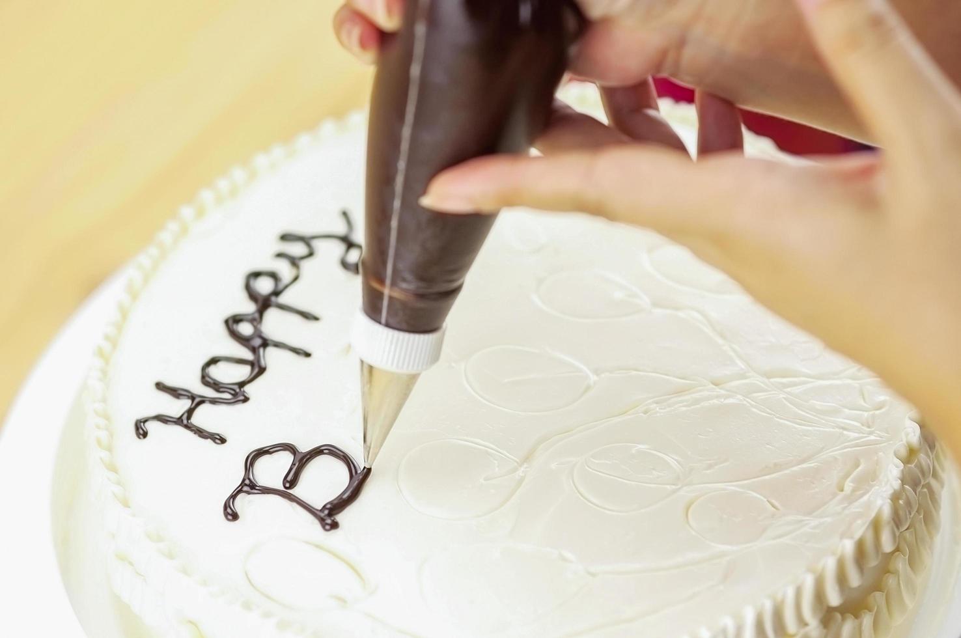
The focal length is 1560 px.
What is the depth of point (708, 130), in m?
0.423
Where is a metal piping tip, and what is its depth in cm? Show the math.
Location: (381, 405)
Endpoints: (368, 466), (389, 372)
Size in pixels = √((389 - 368)² + (466 - 372)²) = 96 px
Physical size ≈ 2.5 cm
Distance = focal length × physical size / size in pixels = 1560 × 2.5 / 96 = 40.6 cm
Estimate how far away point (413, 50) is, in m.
0.329
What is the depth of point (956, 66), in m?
0.410
